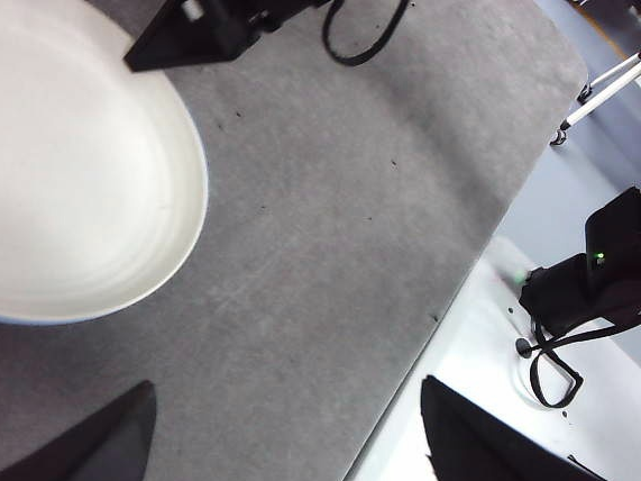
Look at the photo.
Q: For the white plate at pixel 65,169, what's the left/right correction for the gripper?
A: Left 13.7 cm
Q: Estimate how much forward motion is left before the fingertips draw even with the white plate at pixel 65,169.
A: About 20.6 cm
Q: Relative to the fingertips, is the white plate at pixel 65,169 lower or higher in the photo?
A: Higher
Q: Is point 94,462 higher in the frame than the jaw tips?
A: No
